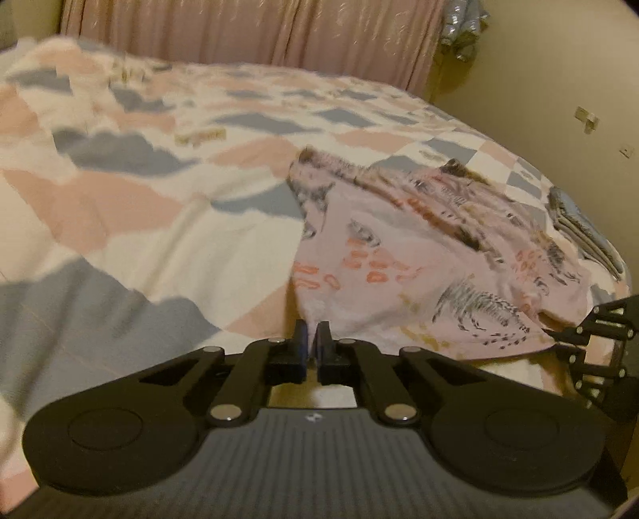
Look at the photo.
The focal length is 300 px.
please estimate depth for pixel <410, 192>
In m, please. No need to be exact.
0.40 m

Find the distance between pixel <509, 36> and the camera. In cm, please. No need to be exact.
141 cm

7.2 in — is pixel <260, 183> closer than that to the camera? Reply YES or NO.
NO

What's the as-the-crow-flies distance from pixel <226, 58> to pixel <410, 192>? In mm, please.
1660 mm

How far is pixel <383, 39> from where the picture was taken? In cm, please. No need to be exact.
164 cm

